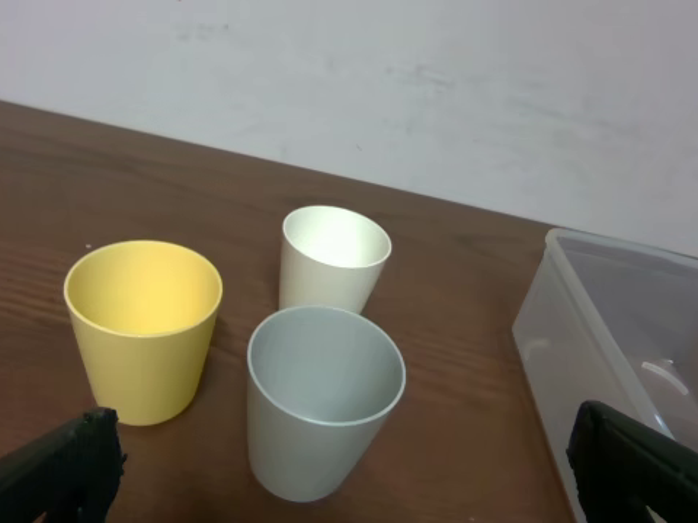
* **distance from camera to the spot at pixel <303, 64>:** 525 millimeters.
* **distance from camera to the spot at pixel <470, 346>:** 390 millimeters.
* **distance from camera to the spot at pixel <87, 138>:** 527 millimeters.
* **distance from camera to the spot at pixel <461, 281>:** 470 millimeters.
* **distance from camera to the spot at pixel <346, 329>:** 256 millimeters.
